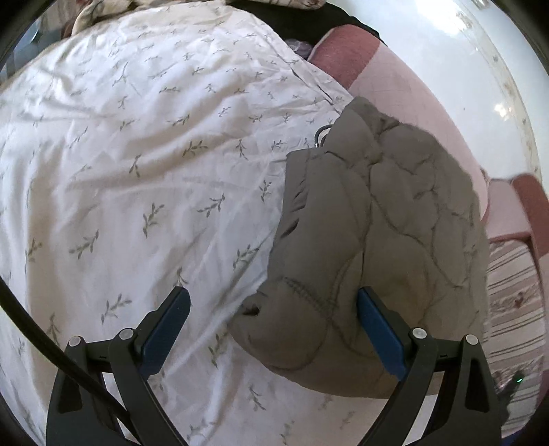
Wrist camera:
**Question:** For the spot at [190, 366] and the spot at [242, 127], whose distance to the camera is larger?
**Answer:** spot at [242, 127]

**Question:** Order the spot at [231, 408] and the spot at [447, 282] by distance to the camera: which is closest?
**Answer:** spot at [231, 408]

**Question:** Let me check the distance from the spot at [322, 292] to the spot at [126, 190]. Measure in inches. Leave out the unit.
**Answer:** 5.9

**Question:** Find the depth of the spot at [126, 190]. Measure in inches. Leave out the unit.
**Answer:** 5.0

**Question:** what is distance of the spot at [413, 147] to the camera
Measure in inches. Leave out the unit.
**Answer:** 7.8

**Question:** what is distance of the spot at [322, 292] to the camera
Measure in inches. Leave out the unit.
**Answer:** 4.2

**Question:** Can you estimate how far the spot at [447, 282] is from the spot at [231, 408] in inches? Leave out the unit.
**Answer:** 8.0

